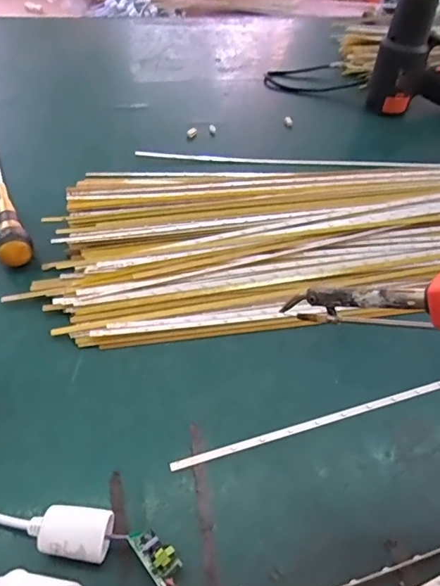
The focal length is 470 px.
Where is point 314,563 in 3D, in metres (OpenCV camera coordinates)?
(0.066, 0.188, 0.340)

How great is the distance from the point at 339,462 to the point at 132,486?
163 millimetres

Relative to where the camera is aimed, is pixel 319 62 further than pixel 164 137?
Yes

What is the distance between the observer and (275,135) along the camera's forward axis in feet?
2.361

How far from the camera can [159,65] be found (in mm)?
850

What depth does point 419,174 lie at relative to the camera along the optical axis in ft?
1.884

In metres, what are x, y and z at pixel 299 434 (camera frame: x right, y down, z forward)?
(0.066, 0.117, 0.399)

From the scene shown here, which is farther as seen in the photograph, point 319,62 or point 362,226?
point 319,62

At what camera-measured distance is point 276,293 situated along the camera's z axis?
1.584 feet

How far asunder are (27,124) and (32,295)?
14.01 inches

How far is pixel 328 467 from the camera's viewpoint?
0.383 metres

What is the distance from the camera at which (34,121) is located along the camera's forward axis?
71.2 cm

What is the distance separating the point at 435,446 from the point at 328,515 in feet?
0.359

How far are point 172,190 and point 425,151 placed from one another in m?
0.490

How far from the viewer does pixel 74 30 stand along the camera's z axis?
100.0 cm

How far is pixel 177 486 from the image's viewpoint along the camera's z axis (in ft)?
1.218

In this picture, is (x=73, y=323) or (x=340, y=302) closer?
(x=340, y=302)

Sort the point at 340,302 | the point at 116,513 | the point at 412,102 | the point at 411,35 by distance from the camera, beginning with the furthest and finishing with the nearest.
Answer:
the point at 412,102 → the point at 411,35 → the point at 116,513 → the point at 340,302

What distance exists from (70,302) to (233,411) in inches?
7.45

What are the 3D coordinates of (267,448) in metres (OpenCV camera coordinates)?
(0.039, 0.126, 0.392)

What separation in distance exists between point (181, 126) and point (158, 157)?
11.5 cm

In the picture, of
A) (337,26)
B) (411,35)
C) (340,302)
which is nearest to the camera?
(340,302)

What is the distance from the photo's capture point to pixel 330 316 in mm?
312
